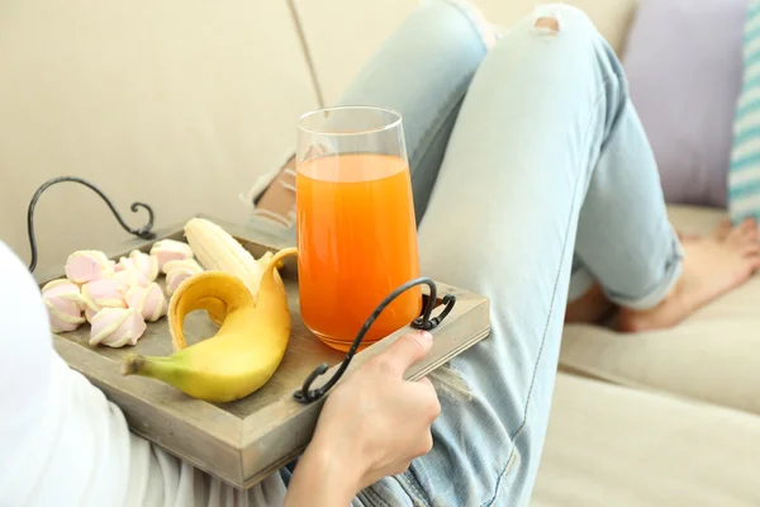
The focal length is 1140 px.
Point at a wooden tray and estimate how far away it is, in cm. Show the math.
Location: (261, 412)
Edges: (109, 397), (489, 328)
Span in pixels = sqrt((489 - 109)**2 + (397 - 328)**2) = 386 px
Actual span ~ 23.1 cm
Distance from the camera = focal length * actual span / span in pixels = 1140 * 23.1 / 386 = 68.2 cm
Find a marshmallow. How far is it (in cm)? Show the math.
Location: (117, 327)
Edges: (90, 331), (145, 323)
Span in pixels = sqrt((145 - 90)**2 + (331 - 323)**2) = 56 px
Actual span ~ 3.8 cm
Distance from the camera = focal length * actual span / span in pixels = 1140 * 3.8 / 56 = 77.4 cm
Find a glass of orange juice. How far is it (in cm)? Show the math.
Location: (355, 223)
Edges: (350, 107), (362, 345)
Span in pixels = sqrt((362 - 350)**2 + (345 - 107)**2) = 238 px
Actual span ~ 15.4 cm
Distance from the camera = focal length * actual span / span in pixels = 1140 * 15.4 / 238 = 73.8 cm
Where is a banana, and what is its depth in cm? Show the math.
Location: (232, 341)
Edges: (167, 383), (295, 254)
Span in pixels = sqrt((295 - 167)**2 + (383 - 254)**2) = 182 px
Actual span ~ 11.5 cm
Distance from the camera = focal length * actual span / span in pixels = 1140 * 11.5 / 182 = 72.0 cm
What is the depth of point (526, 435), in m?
0.837
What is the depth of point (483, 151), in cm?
95.5
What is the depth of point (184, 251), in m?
0.900
